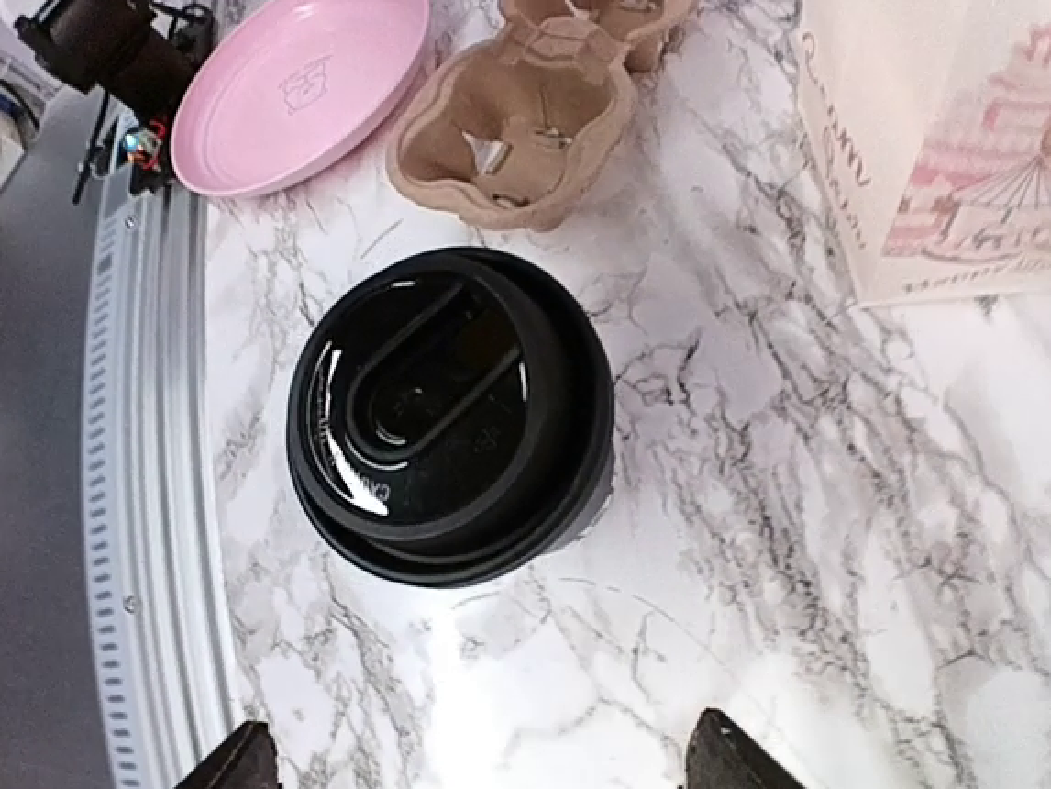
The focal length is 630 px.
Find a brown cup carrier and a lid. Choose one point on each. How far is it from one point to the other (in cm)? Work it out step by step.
Brown cup carrier: pixel (514, 127), depth ≈ 29.9 cm
Lid: pixel (428, 424), depth ≈ 14.5 cm
Difference across the image ≈ 15.8 cm
Depth difference = 29.9 - 14.5 = 15.4 cm
Total distance = √(difference across the image² + depth difference²) = √(15.8² + 15.4²) = 22.1 cm
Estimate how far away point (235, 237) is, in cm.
35.9
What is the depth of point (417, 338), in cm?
15.0
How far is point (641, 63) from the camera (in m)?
0.277
